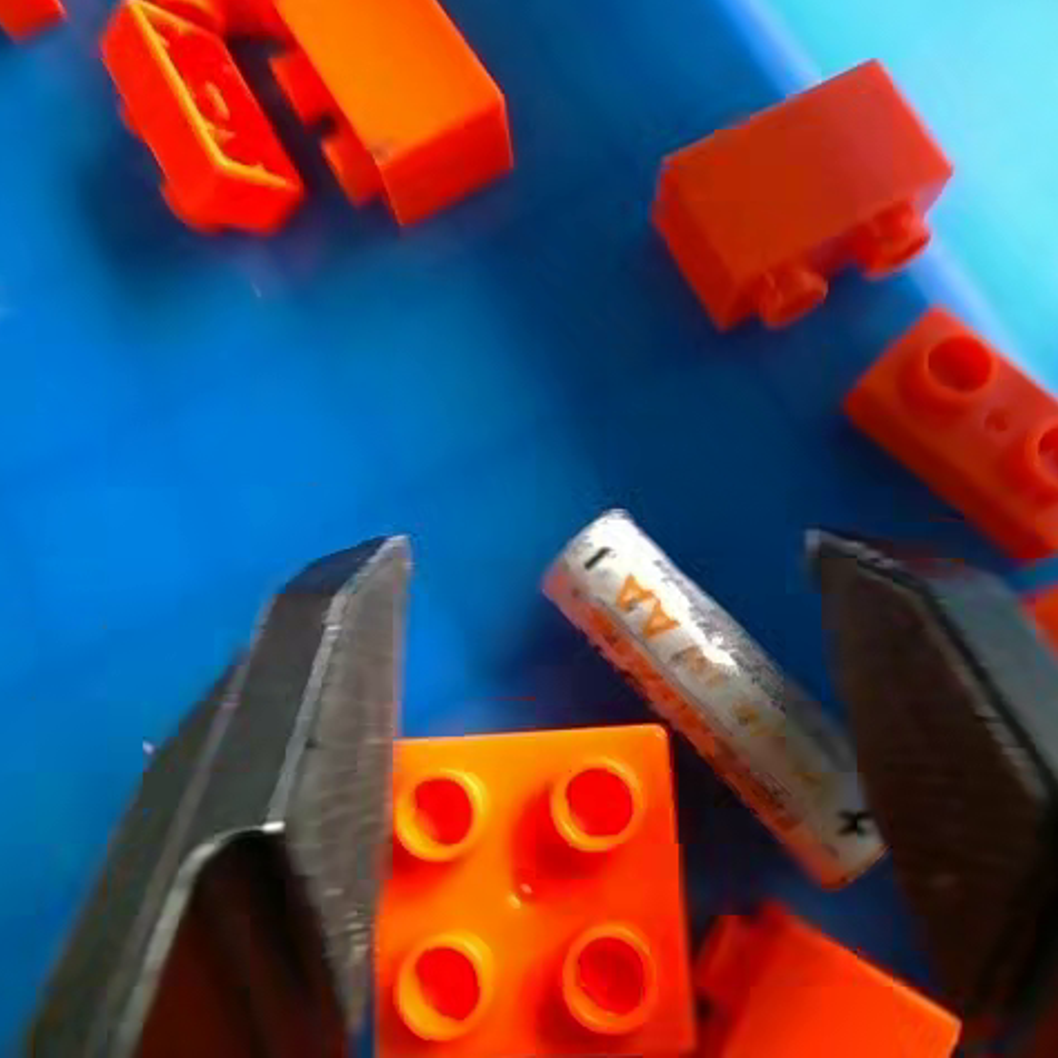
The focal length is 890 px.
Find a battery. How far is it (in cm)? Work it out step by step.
Location: (713, 686)
Edges: (574, 536), (880, 858)
Size in the image = √((880 - 574)² + (858 - 536)²) = 444 px
Real size ≈ 4.9 cm
Depth = focal length · real size / size in the image = 890 · 4.9 / 444 = 9.8 cm
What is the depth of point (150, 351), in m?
0.131
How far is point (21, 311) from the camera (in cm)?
13.4
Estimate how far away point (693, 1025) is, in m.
0.097
